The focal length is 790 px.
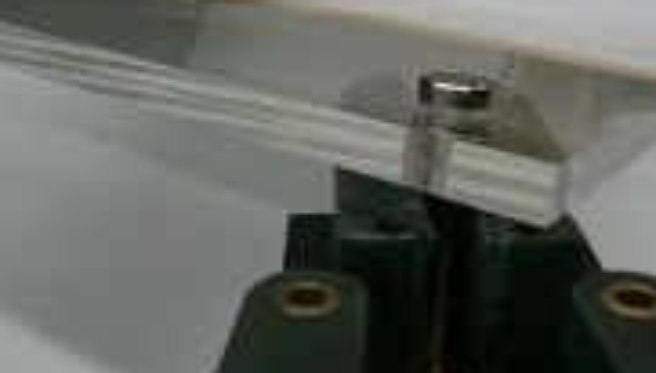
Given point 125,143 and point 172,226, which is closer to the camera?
point 172,226

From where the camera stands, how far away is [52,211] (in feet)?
0.988

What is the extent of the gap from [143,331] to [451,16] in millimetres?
198

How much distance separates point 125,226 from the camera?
0.288 meters

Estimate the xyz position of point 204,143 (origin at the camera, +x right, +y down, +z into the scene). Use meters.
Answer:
(-0.049, -0.018, 0.317)

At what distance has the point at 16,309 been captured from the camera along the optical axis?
0.872 feet

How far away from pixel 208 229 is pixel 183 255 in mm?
13

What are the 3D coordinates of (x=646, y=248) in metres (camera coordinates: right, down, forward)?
(0.096, 0.018, 0.237)

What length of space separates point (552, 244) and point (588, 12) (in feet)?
0.948

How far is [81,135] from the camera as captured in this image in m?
0.337

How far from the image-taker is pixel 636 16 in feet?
1.084

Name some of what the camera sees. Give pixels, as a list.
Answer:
- matching stud (451, 92)

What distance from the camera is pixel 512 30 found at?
337 mm

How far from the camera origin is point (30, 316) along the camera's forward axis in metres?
0.263

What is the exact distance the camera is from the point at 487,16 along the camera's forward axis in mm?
350

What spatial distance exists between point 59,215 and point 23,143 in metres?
0.058
